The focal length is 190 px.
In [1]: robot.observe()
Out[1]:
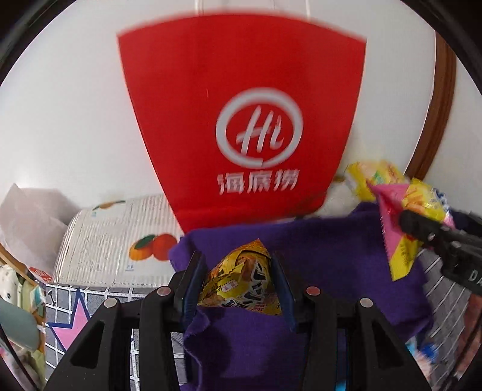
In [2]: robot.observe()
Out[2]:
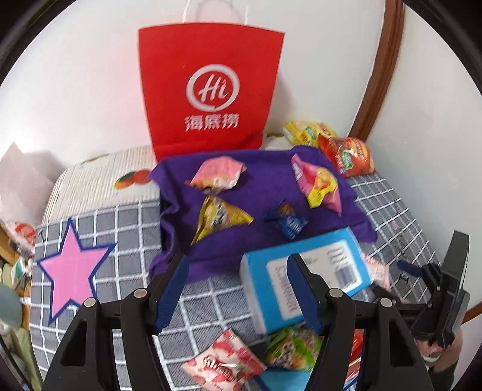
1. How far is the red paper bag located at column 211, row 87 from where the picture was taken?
24.4 centimeters
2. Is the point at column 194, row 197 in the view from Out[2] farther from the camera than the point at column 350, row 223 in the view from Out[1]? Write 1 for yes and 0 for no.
1
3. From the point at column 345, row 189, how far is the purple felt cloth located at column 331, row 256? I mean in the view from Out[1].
16.9 centimeters
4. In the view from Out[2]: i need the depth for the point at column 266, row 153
35.1 centimeters
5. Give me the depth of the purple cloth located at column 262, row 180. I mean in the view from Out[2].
33.7 centimeters
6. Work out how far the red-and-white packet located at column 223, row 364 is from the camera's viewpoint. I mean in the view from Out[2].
14.3 centimeters
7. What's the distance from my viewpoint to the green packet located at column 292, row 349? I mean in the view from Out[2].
13.9 centimeters
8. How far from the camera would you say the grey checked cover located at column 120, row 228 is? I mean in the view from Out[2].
24.3 centimeters
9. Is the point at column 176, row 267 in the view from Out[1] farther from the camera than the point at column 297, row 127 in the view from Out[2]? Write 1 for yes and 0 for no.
0
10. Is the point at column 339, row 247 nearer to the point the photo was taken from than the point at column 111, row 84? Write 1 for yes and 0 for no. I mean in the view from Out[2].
1
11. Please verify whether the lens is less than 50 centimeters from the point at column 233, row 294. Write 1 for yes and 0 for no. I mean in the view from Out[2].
1
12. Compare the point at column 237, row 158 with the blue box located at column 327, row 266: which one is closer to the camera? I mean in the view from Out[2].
the blue box located at column 327, row 266
